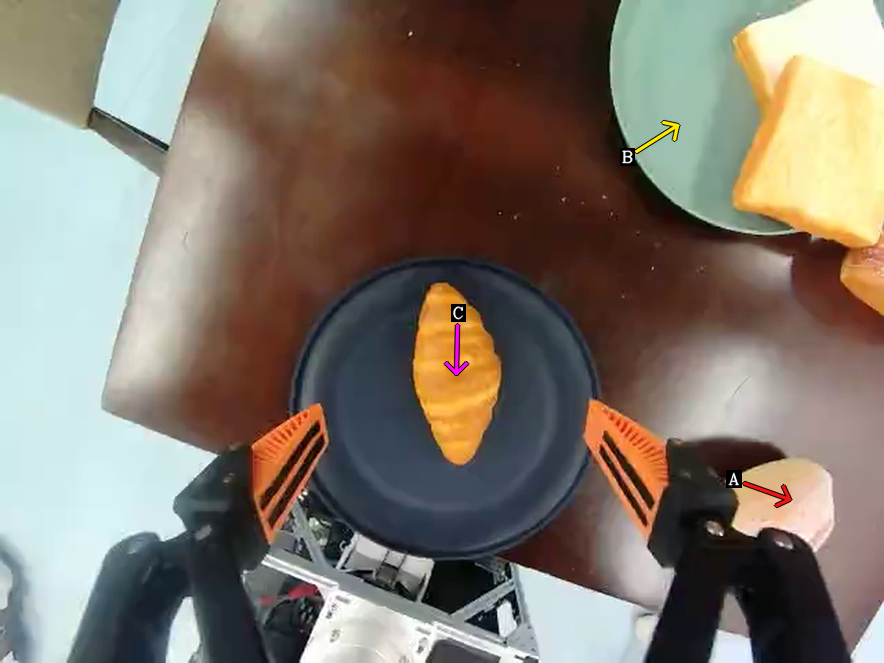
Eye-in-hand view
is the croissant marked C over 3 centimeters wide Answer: Yep
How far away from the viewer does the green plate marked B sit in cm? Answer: 25.9 centimeters
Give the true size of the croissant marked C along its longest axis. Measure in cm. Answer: 13.5 centimeters
